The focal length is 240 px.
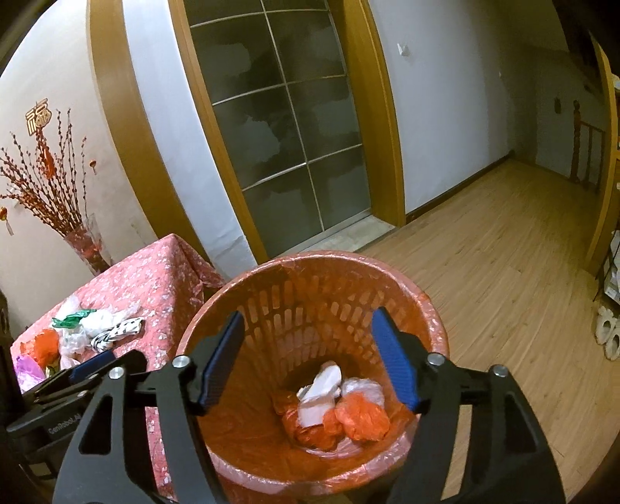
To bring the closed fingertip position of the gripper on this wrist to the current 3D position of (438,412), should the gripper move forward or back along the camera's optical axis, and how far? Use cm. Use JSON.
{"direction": "back", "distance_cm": 7.9}

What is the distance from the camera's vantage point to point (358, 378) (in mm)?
390

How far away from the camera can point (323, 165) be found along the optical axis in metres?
1.441

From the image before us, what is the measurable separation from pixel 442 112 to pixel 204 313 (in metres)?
1.921

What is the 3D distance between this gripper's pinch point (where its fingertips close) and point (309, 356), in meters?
0.318

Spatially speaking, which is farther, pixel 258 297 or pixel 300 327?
pixel 300 327

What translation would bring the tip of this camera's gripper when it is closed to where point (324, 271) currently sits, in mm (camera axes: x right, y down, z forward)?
(19, -12, 187)

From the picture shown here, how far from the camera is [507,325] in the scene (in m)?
0.795

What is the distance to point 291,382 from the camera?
395mm

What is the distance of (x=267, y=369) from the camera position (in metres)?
0.359

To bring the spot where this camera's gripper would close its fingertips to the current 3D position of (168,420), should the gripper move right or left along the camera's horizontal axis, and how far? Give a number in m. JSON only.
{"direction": "left", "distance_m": 0.041}

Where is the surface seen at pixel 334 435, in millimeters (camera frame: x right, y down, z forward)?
(42, 299, 306)

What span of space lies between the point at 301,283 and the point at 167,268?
0.246 m

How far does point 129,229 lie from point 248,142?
0.753 m

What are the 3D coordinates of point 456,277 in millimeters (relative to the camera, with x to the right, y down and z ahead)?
(802, 135, 1124)

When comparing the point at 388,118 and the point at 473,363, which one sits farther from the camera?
the point at 388,118

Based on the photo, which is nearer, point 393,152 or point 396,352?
point 396,352

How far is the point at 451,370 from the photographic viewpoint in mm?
66

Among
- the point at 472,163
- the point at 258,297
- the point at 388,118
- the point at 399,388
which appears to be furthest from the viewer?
the point at 472,163

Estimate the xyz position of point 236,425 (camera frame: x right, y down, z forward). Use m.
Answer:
(-0.087, 0.209, 0.224)

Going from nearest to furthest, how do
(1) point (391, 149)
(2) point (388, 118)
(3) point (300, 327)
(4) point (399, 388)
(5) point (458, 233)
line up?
1. (4) point (399, 388)
2. (3) point (300, 327)
3. (2) point (388, 118)
4. (1) point (391, 149)
5. (5) point (458, 233)

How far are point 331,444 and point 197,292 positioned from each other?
391 millimetres

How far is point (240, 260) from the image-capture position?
112.2 cm

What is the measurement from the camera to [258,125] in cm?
114.4

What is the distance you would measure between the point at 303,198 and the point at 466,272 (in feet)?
3.538

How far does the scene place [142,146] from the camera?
681mm

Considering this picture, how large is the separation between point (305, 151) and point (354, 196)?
1.691ft
